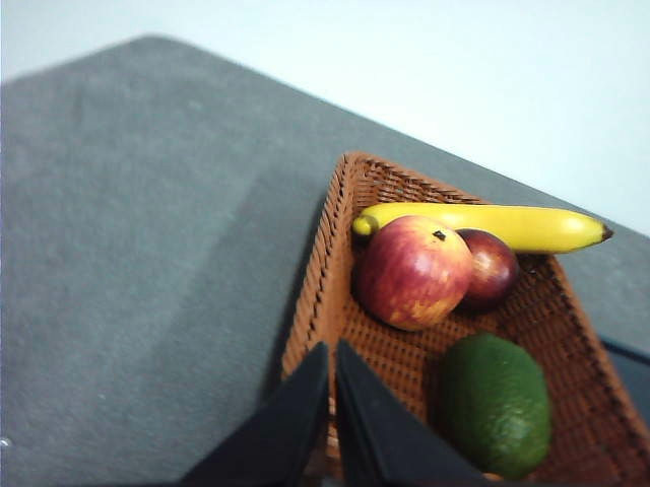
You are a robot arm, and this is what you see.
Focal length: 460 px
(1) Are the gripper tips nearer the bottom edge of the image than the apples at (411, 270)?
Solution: Yes.
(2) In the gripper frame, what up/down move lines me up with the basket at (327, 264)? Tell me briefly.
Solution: Shift 0.027 m down.
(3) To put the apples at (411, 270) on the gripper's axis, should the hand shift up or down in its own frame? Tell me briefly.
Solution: Shift down.
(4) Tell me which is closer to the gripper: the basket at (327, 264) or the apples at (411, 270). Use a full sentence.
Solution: The fingertips lie closer to one of the basket at (327, 264) and the apples at (411, 270): the basket.
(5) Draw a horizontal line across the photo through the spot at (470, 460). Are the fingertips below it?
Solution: No.
